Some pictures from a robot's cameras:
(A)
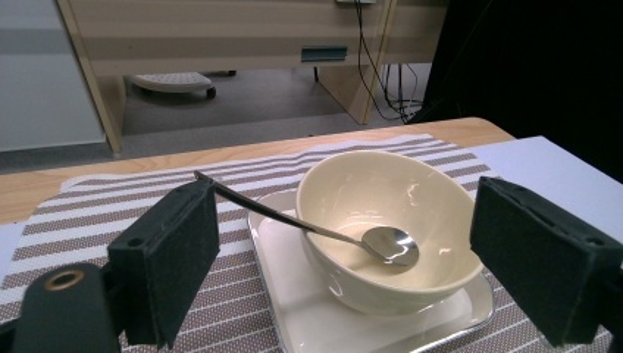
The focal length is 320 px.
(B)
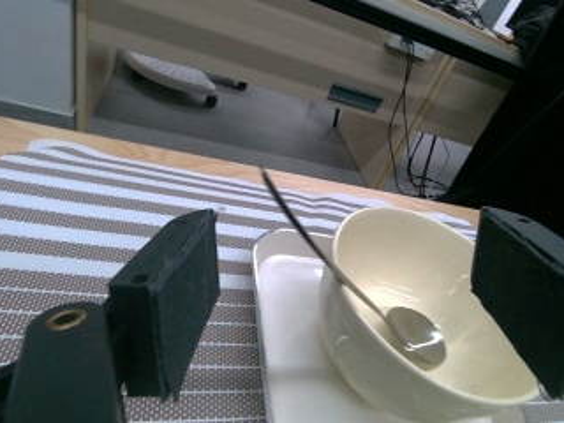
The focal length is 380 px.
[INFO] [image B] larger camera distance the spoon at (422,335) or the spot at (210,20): The spot at (210,20).
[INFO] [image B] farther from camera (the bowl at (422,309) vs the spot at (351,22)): The spot at (351,22).
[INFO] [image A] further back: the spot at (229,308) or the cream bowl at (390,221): The cream bowl at (390,221).
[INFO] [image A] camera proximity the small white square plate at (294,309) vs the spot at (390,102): The small white square plate at (294,309).
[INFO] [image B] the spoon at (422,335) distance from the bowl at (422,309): 0.9 in.
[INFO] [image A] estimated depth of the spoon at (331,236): 7.6 in.
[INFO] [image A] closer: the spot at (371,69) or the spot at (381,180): The spot at (381,180).
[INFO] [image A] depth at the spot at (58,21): 37.5 in.
